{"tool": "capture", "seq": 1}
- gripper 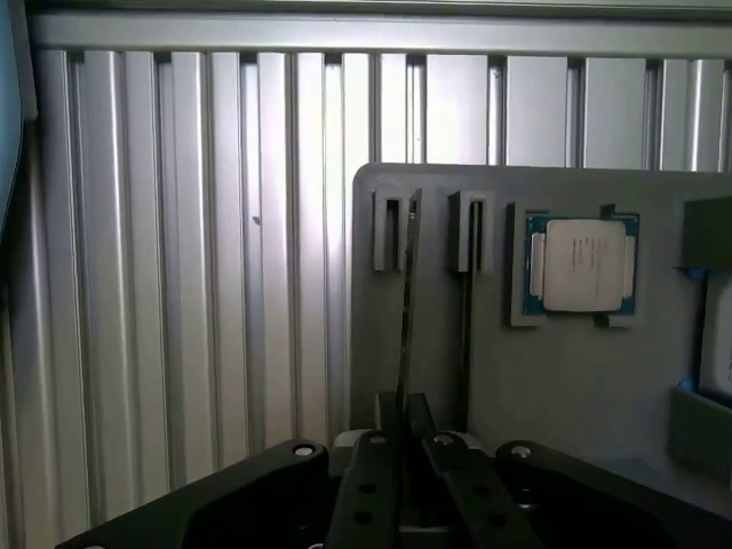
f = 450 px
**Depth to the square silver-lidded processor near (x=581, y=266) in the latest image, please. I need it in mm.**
203mm or so.

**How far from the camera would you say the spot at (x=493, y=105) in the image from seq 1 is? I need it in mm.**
Roughly 220mm from the viewpoint.

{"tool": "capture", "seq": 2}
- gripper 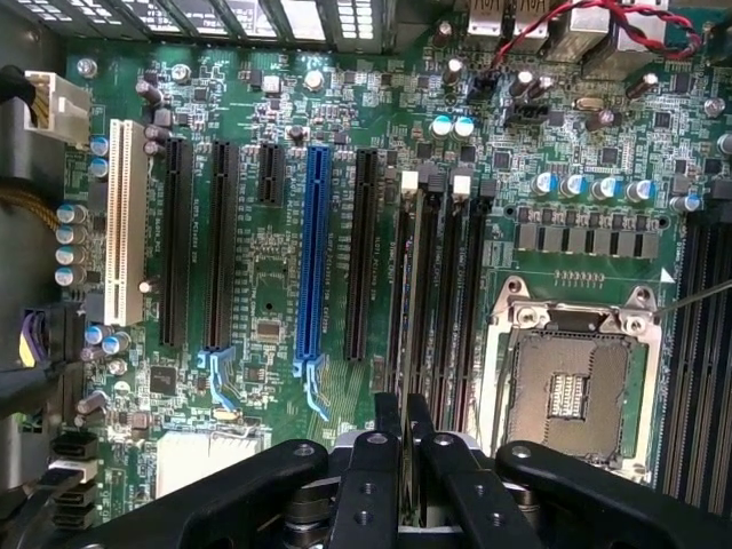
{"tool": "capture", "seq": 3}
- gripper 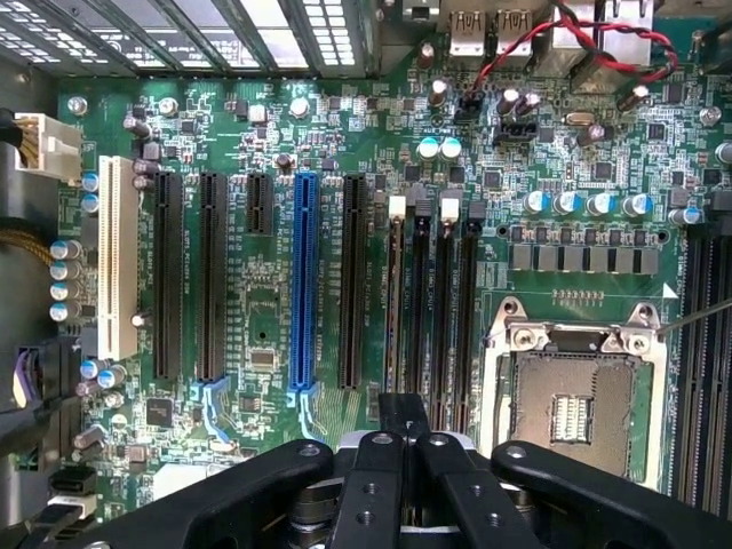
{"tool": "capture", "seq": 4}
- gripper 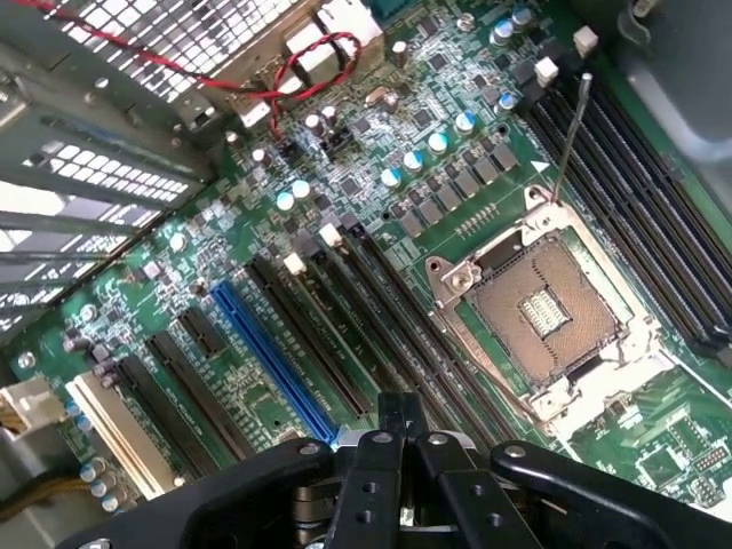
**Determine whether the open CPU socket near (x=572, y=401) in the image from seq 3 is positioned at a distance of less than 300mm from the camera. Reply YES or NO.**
YES

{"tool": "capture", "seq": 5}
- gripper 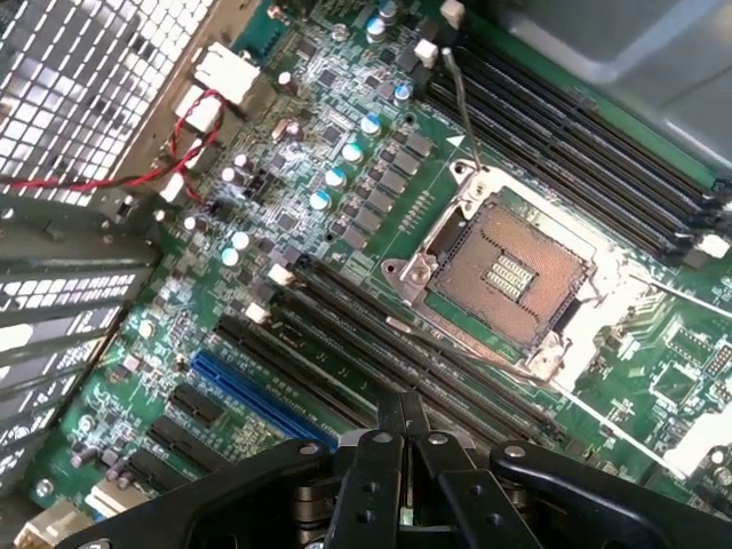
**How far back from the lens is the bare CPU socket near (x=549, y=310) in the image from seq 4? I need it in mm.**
Close to 209mm.

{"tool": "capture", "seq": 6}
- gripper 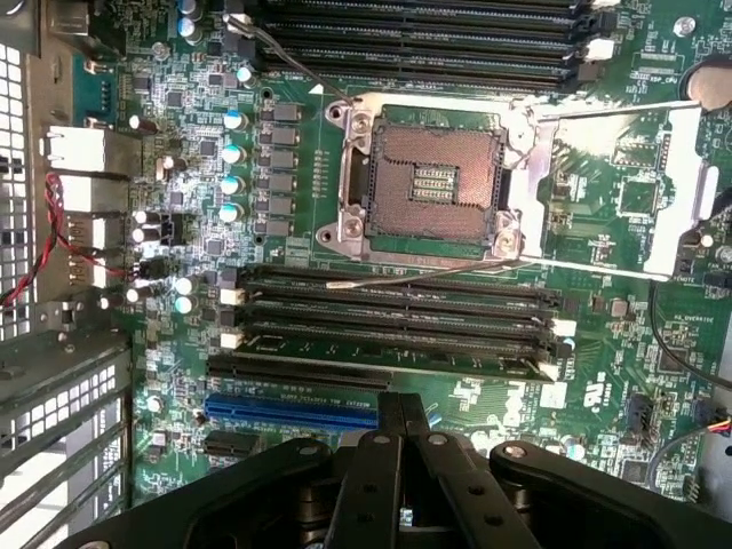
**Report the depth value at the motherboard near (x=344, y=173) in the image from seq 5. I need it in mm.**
It's about 209mm away.

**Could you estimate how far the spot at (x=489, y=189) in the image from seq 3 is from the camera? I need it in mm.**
Roughly 191mm.

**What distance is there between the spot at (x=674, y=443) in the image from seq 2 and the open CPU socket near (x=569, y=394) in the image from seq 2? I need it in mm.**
It comes to 51mm.

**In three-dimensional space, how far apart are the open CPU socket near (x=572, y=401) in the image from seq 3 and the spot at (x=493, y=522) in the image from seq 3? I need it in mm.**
Looks like 133mm.

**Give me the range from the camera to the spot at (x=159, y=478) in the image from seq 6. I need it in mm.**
Close to 237mm.

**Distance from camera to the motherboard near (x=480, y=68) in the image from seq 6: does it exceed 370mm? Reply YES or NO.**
NO

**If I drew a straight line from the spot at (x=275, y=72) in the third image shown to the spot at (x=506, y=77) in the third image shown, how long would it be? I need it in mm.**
Around 98mm, point to point.

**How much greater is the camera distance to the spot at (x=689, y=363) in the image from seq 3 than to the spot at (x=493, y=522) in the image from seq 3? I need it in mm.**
The spot at (x=689, y=363) in the image from seq 3 is farther by 108mm.

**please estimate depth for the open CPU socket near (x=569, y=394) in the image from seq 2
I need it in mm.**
About 199mm from the camera.

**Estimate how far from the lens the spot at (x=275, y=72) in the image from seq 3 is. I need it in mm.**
Estimated at 191mm.

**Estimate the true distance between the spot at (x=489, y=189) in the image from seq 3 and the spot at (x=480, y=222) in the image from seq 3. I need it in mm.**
Estimated: 22mm.

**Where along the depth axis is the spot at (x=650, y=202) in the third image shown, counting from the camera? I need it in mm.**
About 181mm.

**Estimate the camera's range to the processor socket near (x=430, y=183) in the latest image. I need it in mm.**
Estimated at 204mm.

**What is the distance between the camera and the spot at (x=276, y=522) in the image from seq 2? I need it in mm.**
Its depth is about 97mm.

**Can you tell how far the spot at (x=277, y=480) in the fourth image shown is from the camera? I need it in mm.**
94mm from the camera.

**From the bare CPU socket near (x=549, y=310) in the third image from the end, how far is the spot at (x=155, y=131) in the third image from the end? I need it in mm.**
It comes to 188mm.

